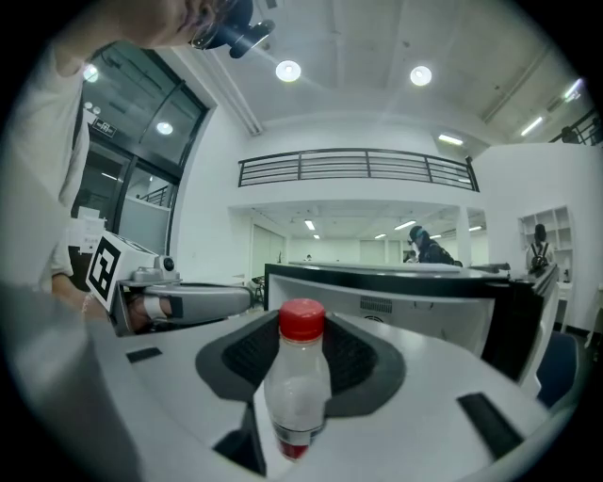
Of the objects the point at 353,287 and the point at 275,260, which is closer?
the point at 353,287

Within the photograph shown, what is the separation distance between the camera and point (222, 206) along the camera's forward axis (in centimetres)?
294.8

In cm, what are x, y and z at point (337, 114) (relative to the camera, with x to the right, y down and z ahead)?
(92.4, -348.8, 302.9)

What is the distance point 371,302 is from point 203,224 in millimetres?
3046

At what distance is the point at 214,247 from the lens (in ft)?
9.01

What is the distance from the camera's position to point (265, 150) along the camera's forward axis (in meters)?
3.38

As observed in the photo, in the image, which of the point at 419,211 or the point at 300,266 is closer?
the point at 300,266

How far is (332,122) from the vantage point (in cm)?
319.1

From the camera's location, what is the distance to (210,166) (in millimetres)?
2451

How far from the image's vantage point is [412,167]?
8.696 feet

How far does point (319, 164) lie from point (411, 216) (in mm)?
3255

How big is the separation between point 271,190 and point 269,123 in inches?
95.06

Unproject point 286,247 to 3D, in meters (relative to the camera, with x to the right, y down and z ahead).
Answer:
(-0.923, 0.293, 7.588)

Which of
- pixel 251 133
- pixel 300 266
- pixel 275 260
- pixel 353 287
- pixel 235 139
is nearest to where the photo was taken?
pixel 353 287

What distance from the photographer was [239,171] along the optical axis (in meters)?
3.41

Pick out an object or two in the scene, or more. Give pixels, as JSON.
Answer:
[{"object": "upright red-capped bottle", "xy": [297, 396]}]

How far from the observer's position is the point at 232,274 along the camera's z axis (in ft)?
11.00

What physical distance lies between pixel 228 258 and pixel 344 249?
5372mm
